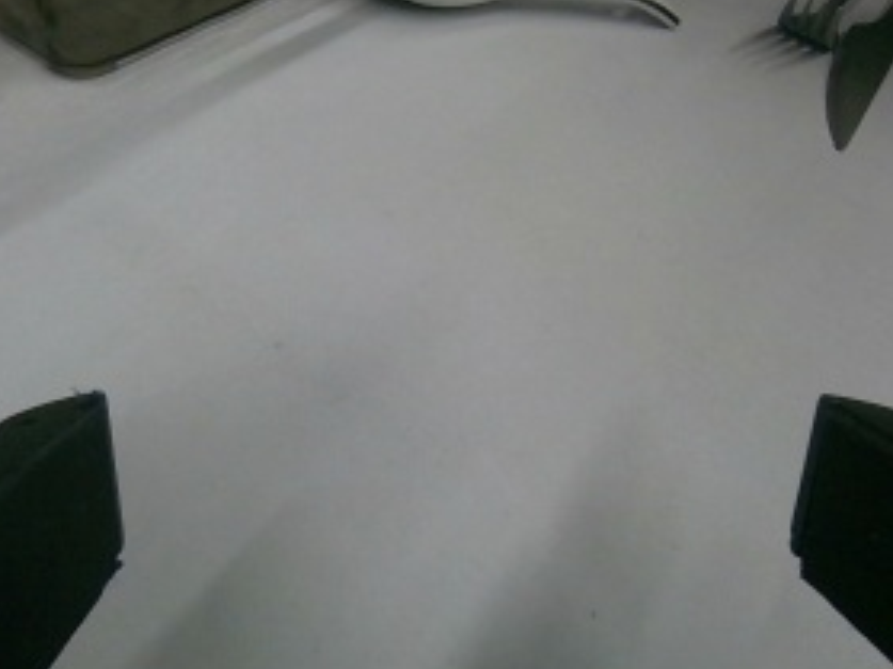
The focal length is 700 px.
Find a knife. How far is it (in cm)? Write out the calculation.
Location: (865, 49)
Endpoints: (840, 45), (888, 71)
Span in the image = √((888 − 840)² + (71 − 45)²) = 55 px
Real span ≈ 2.1 cm
Distance = focal length × real span ÷ span in the image = 700 × 2.1 ÷ 55 = 26.7 cm
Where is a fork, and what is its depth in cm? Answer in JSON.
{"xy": [811, 27], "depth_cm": 27.7}
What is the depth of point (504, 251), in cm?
17.9
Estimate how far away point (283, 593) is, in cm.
12.0
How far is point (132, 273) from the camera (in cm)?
15.6
